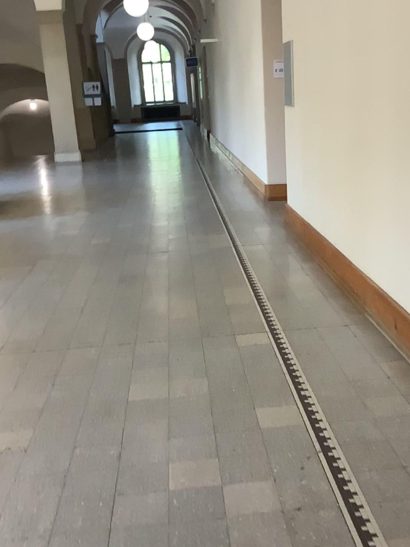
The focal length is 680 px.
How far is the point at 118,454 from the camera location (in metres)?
2.77

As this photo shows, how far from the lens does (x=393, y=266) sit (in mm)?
3836

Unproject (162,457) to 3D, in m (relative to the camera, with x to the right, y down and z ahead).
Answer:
(-0.17, 0.75, 2.73)

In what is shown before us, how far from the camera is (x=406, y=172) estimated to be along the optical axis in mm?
3488

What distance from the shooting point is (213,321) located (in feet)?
14.1

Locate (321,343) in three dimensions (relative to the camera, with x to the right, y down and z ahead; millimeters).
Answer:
(664, 400, 3839)

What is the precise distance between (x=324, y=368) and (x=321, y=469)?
1.00 metres

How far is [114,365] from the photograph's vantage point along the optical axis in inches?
145

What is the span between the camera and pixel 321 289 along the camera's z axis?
4.83 meters

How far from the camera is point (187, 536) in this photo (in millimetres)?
2235

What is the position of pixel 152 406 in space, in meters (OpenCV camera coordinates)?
(-0.24, 0.63, 3.18)

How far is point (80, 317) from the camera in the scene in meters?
4.52

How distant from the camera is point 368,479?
2476 mm

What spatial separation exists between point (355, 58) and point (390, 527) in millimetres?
3039
